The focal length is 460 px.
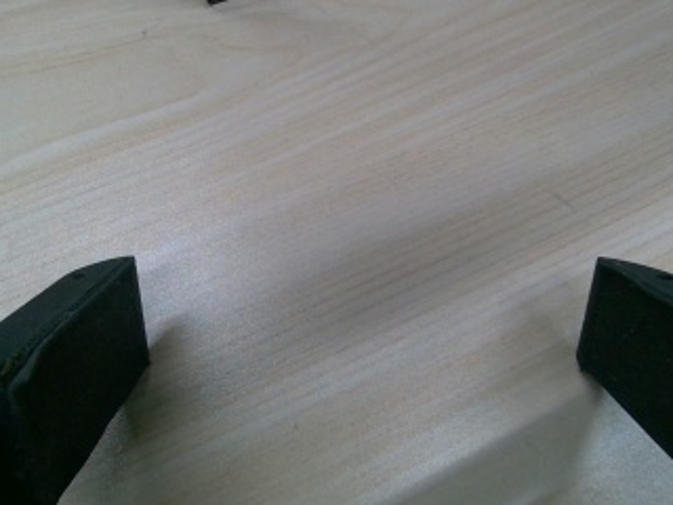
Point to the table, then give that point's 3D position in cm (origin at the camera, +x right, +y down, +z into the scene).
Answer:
[318,158], at (-0.5, -2.5, 12.3)

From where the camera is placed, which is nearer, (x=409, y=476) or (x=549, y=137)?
(x=409, y=476)

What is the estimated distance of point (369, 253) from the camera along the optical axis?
11.1 cm

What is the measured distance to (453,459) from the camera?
9.2 centimetres

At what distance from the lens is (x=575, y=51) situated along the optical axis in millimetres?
142

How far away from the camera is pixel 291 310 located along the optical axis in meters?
0.104

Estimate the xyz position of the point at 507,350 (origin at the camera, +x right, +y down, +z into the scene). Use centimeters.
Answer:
(3.8, 2.2, 10.2)

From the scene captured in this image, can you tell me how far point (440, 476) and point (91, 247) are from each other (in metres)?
0.095

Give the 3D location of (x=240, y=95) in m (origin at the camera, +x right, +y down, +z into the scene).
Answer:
(-0.028, -0.045, 0.132)

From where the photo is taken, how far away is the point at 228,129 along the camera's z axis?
0.414 ft

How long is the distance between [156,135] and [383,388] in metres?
0.090

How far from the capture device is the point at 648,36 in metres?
0.146

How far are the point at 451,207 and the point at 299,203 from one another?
3.9 cm

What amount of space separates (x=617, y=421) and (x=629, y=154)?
0.072 meters

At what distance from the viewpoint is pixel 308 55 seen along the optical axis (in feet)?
0.457

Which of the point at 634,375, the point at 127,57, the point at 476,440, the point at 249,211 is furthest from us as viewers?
the point at 127,57

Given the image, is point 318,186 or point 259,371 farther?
point 318,186

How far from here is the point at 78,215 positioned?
113 mm
